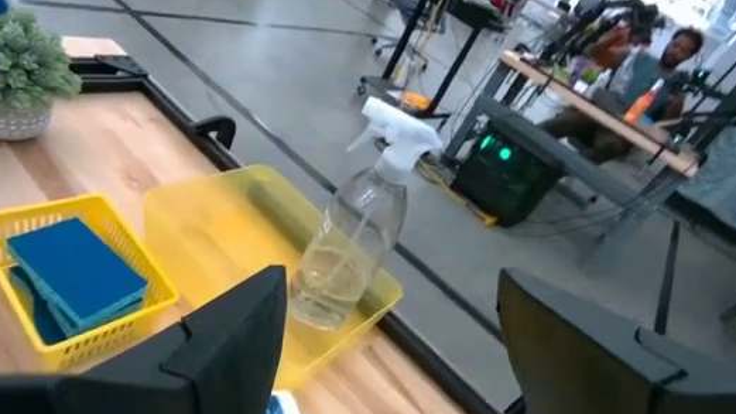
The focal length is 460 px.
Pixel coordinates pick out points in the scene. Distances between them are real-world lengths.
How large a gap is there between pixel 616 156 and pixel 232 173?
132.79 inches

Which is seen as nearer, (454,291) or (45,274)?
(45,274)

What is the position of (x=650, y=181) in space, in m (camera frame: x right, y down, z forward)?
(1.665, -0.150, 2.763)

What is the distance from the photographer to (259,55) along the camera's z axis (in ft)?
11.33

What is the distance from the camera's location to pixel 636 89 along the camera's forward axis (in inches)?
108.44

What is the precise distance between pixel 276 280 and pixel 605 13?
3761 millimetres

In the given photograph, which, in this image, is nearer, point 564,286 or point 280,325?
point 280,325

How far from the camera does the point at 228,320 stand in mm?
75

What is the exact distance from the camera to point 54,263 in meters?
0.38

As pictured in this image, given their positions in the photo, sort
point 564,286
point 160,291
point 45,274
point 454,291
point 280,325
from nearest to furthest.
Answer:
point 280,325
point 45,274
point 160,291
point 454,291
point 564,286

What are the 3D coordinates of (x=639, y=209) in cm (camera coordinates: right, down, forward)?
(160.2, 1.7, 277.0)

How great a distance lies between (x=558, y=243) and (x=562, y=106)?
0.91 metres

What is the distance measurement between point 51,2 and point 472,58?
2882 millimetres

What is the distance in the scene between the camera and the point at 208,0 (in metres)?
3.92

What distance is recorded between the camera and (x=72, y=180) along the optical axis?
1.727 ft

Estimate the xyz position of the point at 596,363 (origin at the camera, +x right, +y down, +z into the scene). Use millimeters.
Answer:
(34, 24, 70)

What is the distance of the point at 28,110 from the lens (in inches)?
19.64

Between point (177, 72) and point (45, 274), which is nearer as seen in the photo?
point (45, 274)

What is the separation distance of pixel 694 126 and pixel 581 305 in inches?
135.09

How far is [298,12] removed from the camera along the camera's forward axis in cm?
480.7

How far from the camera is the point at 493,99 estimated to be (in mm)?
2965

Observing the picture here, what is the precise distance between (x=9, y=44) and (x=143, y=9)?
3257 mm

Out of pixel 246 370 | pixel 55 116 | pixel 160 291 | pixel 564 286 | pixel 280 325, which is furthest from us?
pixel 564 286
